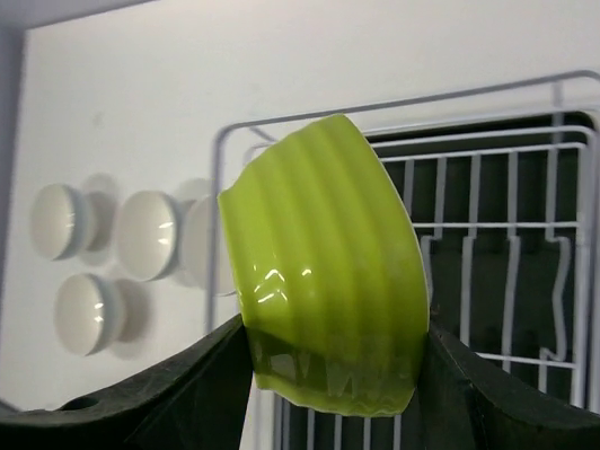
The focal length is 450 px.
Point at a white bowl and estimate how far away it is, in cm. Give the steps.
Pixel: (89, 310)
Endpoints: (90, 274), (90, 354)
Size in the image = 354 - 274 = 80 px
True size ≈ 11.1 cm
Distance = focal length · true size / size in the image = 450 · 11.1 / 80 = 62.4 cm
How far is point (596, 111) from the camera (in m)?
0.379
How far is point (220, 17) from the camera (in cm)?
58.9
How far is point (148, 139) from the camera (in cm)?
65.1
